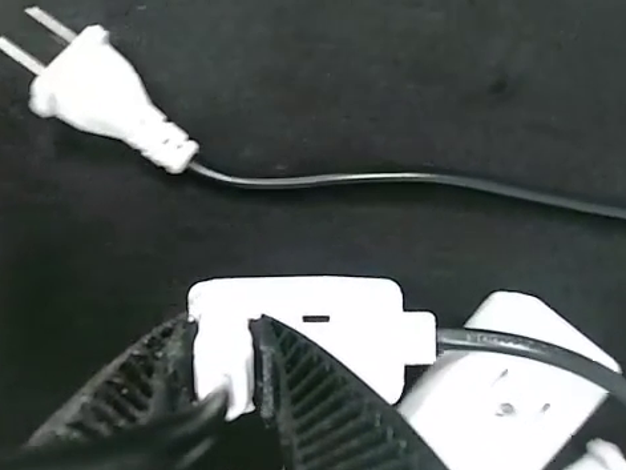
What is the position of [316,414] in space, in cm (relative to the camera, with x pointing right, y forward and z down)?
(0.1, 10.3, 3.1)

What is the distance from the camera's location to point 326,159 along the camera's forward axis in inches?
6.19

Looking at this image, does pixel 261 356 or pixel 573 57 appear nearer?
pixel 261 356

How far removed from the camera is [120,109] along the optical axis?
14.8 centimetres

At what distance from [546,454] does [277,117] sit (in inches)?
4.05

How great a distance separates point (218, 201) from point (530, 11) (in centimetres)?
9.1

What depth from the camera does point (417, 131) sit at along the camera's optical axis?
15.7 centimetres

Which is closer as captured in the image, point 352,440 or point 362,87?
point 352,440

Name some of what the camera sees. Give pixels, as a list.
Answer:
- white outlet socket (326, 338)

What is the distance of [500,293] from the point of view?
149mm

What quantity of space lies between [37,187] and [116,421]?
8.5 centimetres

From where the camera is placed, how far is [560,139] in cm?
15.8

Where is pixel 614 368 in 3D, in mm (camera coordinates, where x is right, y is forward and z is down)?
(70, 146, 31)

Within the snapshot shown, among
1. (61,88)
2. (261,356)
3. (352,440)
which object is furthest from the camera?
(61,88)

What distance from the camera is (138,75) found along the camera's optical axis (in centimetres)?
15.7

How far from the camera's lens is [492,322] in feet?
0.47

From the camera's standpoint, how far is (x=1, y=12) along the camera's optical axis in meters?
0.16

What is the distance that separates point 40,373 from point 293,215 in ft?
0.26
